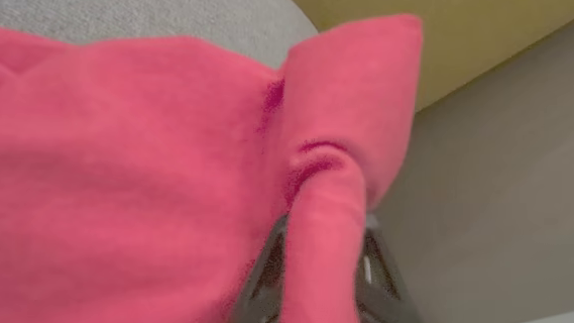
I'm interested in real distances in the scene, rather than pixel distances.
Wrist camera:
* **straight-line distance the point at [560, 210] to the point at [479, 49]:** 17.1 centimeters
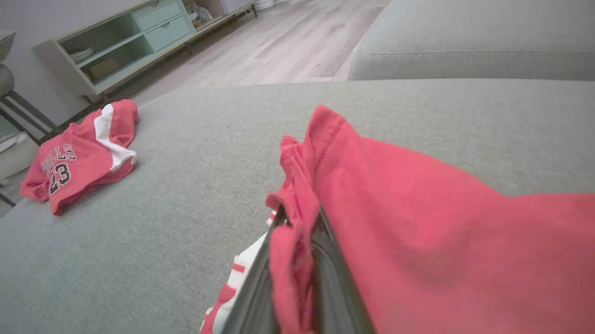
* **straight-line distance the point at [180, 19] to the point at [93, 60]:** 72.5 centimeters
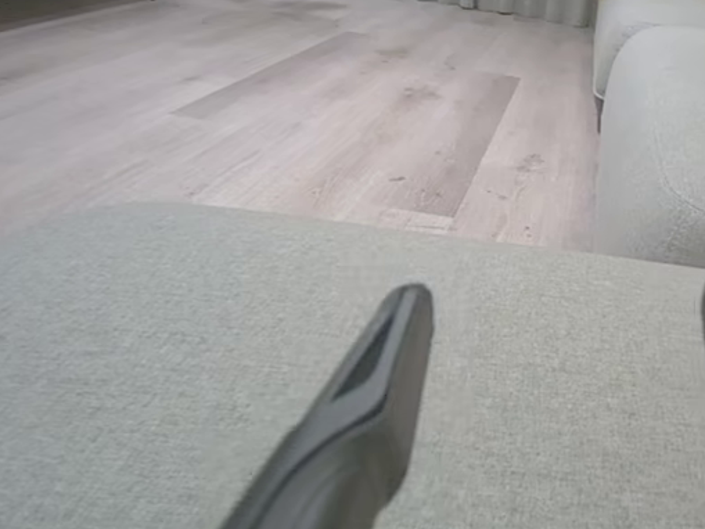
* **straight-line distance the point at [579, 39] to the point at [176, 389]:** 312.5 centimeters
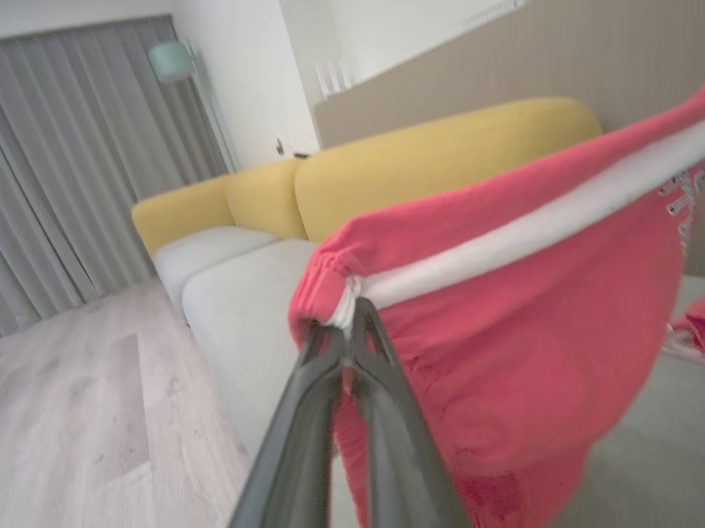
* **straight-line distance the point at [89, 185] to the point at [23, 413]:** 205.1 centimeters
